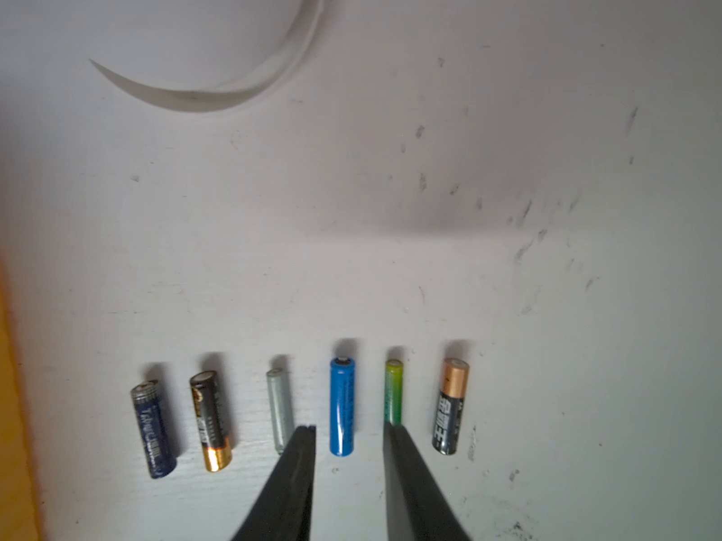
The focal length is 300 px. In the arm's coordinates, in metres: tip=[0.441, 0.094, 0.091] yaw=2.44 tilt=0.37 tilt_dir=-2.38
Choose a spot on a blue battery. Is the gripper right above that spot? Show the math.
Blue battery: at (342, 405)
Where the gripper would land: (342, 355)
Error right in the picture: about -0.001 m
Error up in the picture: about -0.024 m
Picture right, in the arm's axes = (cos(yaw), sin(yaw)) = (cos(2.44), sin(2.44)) = (-0.764, 0.645)
Picture up, in the arm's axes = (-sin(yaw), cos(yaw)) = (-0.645, -0.764)
Move = error right * picture right + error up * picture up = -0.001 * (-0.764, 0.645) + (-0.024) * (-0.645, -0.764) = (0.016, 0.018) m
Target = tip + move = (0.441, 0.094) + (0.016, 0.018) = (0.457, 0.112) m
Distance to move = sqrt(0.016^2 + 0.018^2) = 0.024 m
Lined up (within 0.02 m)? 0.024 >= 0.02, so no
